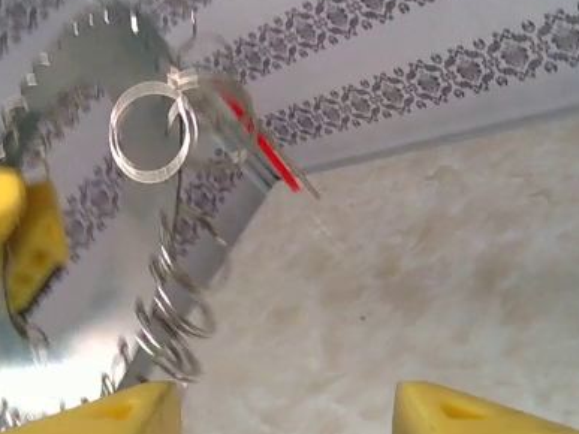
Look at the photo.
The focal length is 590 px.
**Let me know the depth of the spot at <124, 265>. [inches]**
Around 6.1 inches.

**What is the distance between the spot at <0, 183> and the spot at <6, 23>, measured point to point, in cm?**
Around 71.6 centimeters.

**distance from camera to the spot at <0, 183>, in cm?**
Around 21.5 centimeters.

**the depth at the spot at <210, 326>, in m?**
Around 0.793 meters.

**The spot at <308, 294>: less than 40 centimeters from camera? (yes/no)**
No.

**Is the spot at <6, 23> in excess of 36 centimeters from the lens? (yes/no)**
Yes.

